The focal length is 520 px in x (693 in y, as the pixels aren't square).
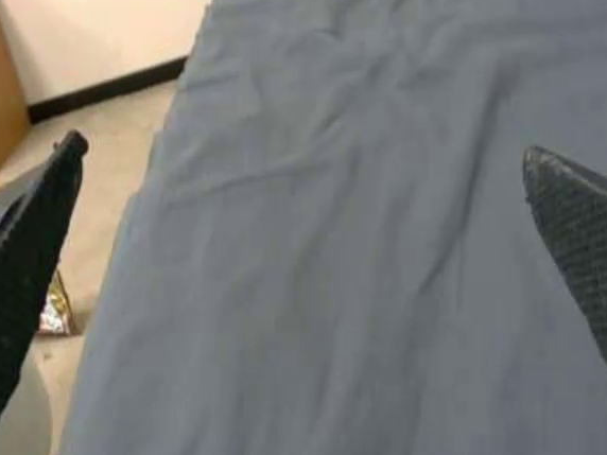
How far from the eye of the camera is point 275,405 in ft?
0.63

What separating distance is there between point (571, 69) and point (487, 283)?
174 mm

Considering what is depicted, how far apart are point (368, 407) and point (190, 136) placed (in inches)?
9.36

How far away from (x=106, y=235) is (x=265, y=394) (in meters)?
0.86

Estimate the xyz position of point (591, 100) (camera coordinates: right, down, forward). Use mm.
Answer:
(162, -54, 299)

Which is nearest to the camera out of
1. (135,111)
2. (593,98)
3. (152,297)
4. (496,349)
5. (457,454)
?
(457,454)

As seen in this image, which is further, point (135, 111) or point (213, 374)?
point (135, 111)

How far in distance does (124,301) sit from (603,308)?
0.697 ft

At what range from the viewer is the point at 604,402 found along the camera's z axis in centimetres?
16.9

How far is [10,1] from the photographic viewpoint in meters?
1.42

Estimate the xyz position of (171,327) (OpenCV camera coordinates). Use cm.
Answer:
(-6.0, 3.4, 23.4)

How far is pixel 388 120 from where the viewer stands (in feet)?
1.08

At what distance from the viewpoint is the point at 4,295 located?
0.280 ft

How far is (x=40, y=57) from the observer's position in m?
1.50

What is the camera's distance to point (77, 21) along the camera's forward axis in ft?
4.81

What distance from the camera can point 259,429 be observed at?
0.606ft

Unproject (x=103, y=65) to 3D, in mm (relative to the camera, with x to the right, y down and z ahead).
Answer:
(-616, -373, 1528)

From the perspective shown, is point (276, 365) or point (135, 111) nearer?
point (276, 365)

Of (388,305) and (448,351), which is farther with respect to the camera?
(388,305)

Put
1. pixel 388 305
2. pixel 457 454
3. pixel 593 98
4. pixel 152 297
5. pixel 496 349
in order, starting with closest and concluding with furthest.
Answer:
1. pixel 457 454
2. pixel 496 349
3. pixel 388 305
4. pixel 152 297
5. pixel 593 98

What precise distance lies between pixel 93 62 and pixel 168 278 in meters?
1.44

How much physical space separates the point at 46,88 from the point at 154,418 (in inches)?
62.23

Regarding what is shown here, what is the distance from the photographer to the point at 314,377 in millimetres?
197
